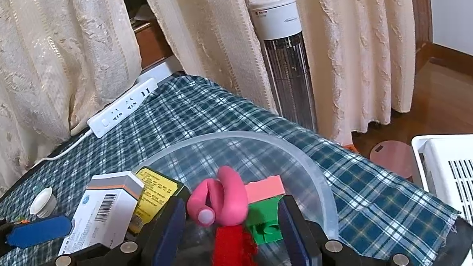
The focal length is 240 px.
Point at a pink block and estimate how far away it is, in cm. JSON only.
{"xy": [264, 187], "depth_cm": 17.4}
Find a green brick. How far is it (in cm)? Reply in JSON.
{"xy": [264, 221], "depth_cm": 15.3}
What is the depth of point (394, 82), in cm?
103.5
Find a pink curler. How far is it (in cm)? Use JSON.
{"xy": [226, 196], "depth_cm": 16.7}
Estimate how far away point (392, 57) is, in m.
0.955
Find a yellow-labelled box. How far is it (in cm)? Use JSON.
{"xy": [154, 192], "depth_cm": 20.5}
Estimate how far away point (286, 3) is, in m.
0.482
